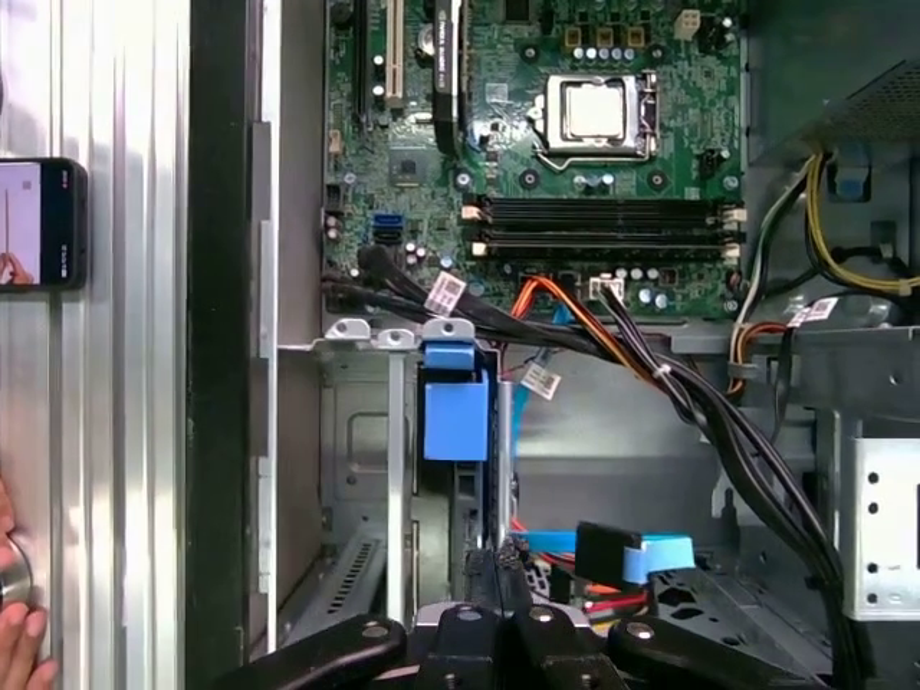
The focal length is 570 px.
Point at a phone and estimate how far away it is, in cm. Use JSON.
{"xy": [43, 190], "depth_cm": 33.7}
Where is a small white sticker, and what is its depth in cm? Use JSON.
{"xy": [538, 380], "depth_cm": 29.4}
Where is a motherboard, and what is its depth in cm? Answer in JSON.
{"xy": [512, 140], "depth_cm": 33.2}
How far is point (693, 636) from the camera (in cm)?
10.7
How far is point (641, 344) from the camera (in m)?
0.278
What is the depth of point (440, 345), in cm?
19.3
